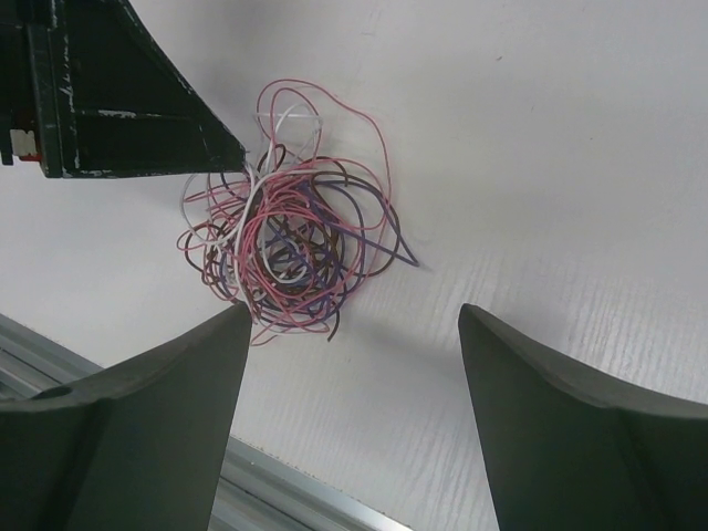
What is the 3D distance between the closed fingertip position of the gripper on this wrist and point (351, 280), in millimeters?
111

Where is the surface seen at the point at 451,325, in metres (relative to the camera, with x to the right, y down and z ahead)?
(0.050, 0.034, 0.238)

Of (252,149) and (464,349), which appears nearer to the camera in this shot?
(464,349)

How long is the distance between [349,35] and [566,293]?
20.9 centimetres

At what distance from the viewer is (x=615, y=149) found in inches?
8.73

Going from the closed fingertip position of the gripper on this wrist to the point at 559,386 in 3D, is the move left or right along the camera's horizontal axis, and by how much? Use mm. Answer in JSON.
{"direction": "right", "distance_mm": 39}

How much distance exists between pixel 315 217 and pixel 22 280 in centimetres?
28.4

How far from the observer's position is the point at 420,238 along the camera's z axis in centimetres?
25.0

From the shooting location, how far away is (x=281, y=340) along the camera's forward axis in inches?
10.66

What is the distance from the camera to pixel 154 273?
1.025 ft

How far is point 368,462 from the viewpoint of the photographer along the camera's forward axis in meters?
0.242

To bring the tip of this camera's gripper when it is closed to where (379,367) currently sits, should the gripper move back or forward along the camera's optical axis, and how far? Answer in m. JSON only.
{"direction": "forward", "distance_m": 0.098}

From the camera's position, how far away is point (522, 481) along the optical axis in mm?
96

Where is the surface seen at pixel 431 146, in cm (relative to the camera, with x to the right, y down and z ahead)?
(4.1, -6.8, 25.5)

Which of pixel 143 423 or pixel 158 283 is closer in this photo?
pixel 143 423

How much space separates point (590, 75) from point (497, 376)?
0.194 meters

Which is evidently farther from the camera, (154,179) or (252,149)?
(154,179)

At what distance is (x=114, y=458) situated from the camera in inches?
2.68

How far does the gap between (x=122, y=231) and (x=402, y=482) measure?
268 millimetres

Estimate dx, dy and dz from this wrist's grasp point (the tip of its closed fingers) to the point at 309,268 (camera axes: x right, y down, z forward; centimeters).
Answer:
(-2.9, -1.5, 10.5)

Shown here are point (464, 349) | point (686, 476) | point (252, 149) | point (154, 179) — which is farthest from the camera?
point (154, 179)

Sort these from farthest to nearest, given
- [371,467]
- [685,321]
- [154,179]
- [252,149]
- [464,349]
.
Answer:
[154,179], [252,149], [371,467], [685,321], [464,349]

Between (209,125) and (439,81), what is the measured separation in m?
0.137

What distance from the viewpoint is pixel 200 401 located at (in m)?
0.105

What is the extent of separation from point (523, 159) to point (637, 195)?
5.8 centimetres

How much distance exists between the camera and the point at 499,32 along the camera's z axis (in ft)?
0.825

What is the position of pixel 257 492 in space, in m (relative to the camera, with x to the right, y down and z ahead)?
(-0.064, 0.142, 0.265)
